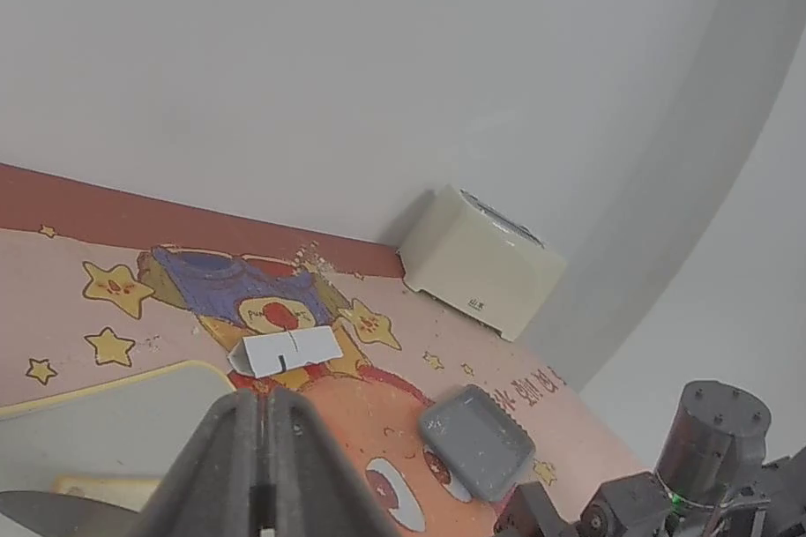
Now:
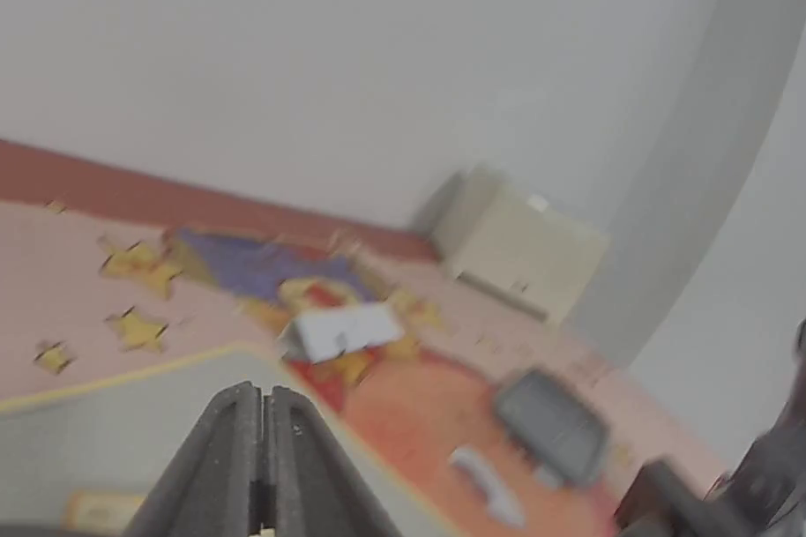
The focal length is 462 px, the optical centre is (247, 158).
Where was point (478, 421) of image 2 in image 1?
[402, 436]
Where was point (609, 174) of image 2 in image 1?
[584, 193]
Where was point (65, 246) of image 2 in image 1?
[54, 270]
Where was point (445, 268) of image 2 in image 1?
[406, 283]
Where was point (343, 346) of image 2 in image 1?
[284, 364]
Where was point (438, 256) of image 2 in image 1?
[402, 270]
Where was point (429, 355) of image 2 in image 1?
[370, 371]
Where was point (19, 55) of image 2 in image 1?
[16, 91]
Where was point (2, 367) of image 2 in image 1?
[1, 379]
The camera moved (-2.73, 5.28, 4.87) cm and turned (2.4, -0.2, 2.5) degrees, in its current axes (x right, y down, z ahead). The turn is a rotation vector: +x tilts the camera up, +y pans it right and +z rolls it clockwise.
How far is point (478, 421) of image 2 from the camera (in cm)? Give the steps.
Same point in image 1: (402, 436)
Lens distortion: too large to triangulate
Depth ≈ 30.8 cm
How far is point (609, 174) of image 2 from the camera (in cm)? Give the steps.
Same point in image 1: (584, 193)
Lens distortion: too large to triangulate
Depth ≈ 94.0 cm
